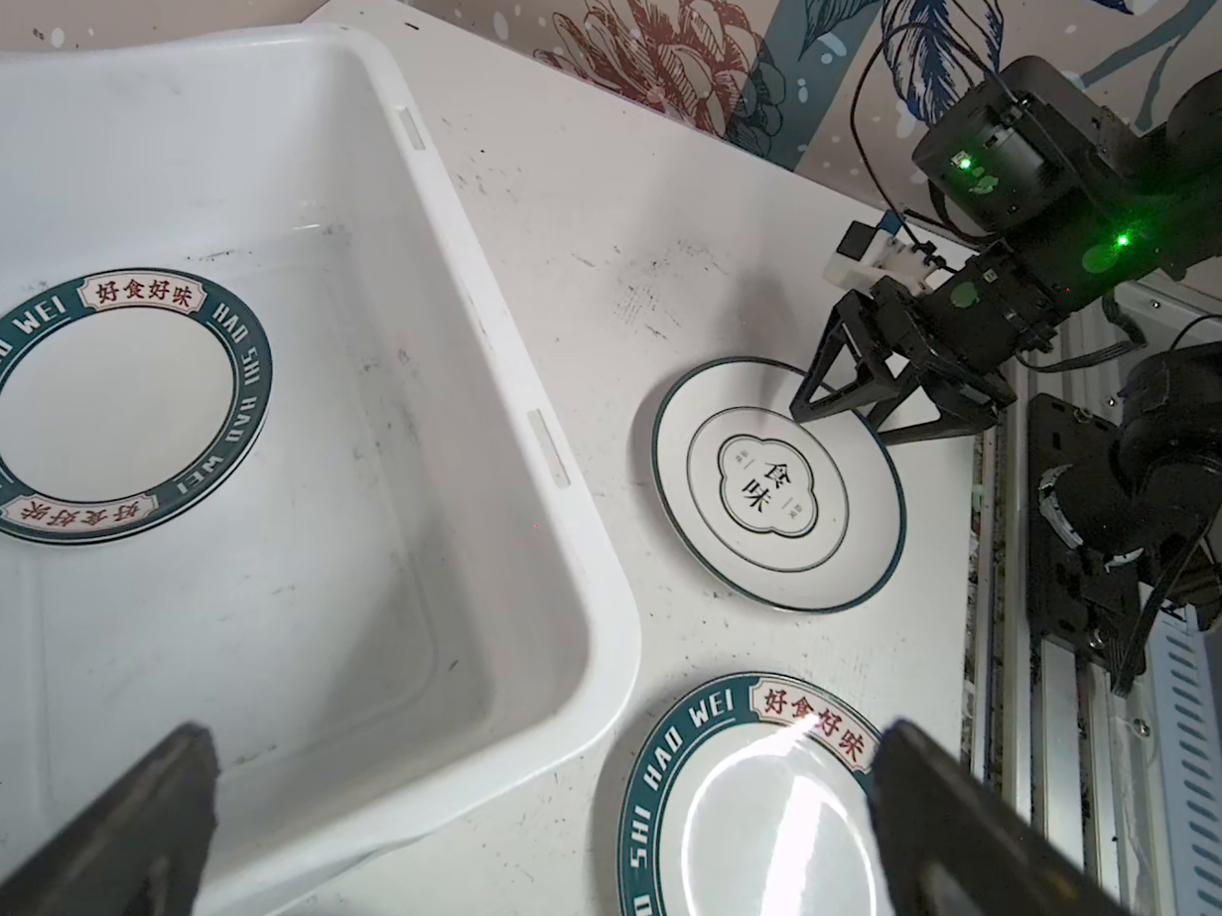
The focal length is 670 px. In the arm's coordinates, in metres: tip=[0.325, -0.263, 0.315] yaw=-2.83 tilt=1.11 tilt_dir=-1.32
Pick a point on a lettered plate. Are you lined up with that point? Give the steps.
Lettered plate: pixel (780, 496)
Where the gripper would land, going straight down: (463, 860)
Offset right in the picture ≈ 0.210 m
Offset up in the picture ≈ 0.196 m
Picture right, in the arm's axes = (cos(yaw), sin(yaw)) = (cos(-2.83), sin(-2.83)) = (-0.952, -0.307)
Picture up, in the arm's axes = (-sin(yaw), cos(yaw)) = (0.307, -0.952)
Move = offset right × picture right + offset up × picture up = 0.210 × (-0.952, -0.307) + 0.196 × (0.307, -0.952) = (-0.140, -0.251) m
Goal = tip + move = (0.325, -0.263) + (-0.140, -0.251) = (0.185, -0.514) m
Length of the move = √((-0.140)² + (-0.251)²) = 0.287 m
Lined up (within 0.02 m)? 0.287 ≥ 0.02, so no
